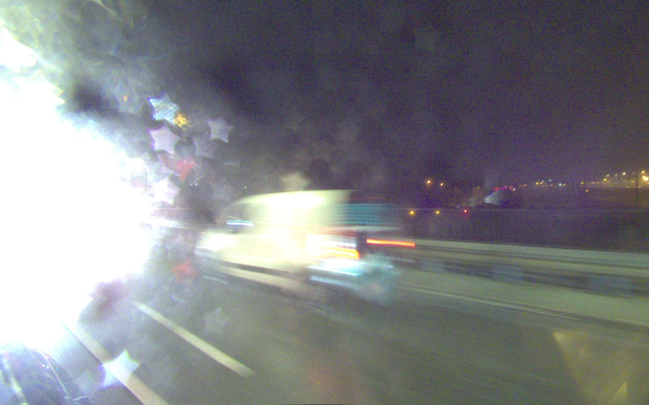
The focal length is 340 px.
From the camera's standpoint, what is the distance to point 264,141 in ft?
259

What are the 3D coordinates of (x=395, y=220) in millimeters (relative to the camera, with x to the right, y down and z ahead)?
(948, 237, 4223)

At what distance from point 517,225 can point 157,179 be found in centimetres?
5947

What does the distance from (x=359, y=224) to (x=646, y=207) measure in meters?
6.24

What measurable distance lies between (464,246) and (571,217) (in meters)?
3.28

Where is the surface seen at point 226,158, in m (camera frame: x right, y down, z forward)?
(-21.14, -9.47, 76.49)

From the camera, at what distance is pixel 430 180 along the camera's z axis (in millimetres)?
28052

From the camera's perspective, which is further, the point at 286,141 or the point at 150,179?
the point at 150,179

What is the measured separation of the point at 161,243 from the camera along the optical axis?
47.2 ft

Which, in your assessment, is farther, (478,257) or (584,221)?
(584,221)

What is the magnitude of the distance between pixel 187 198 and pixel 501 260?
155 ft

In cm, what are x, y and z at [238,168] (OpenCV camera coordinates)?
(-1777, -707, 7416)

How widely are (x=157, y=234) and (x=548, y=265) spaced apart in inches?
712

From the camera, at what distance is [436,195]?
2797cm

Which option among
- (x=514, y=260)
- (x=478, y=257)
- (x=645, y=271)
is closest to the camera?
(x=645, y=271)

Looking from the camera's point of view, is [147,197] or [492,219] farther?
[147,197]

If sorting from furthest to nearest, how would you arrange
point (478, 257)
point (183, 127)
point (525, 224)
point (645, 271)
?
point (525, 224) > point (478, 257) > point (645, 271) > point (183, 127)

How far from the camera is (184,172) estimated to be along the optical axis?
60752 mm

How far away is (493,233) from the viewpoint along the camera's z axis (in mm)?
8374

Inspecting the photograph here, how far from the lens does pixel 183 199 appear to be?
5068cm

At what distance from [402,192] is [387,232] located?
665 millimetres

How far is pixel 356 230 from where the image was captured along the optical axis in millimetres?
4103

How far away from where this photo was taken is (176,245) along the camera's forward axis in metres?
13.6
